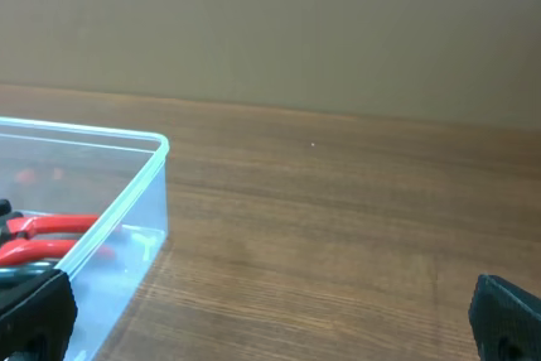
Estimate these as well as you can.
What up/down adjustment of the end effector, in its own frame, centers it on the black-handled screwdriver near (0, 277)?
149 millimetres down
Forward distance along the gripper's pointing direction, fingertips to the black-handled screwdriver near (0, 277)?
163 millimetres
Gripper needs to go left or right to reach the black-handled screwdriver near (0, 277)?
left
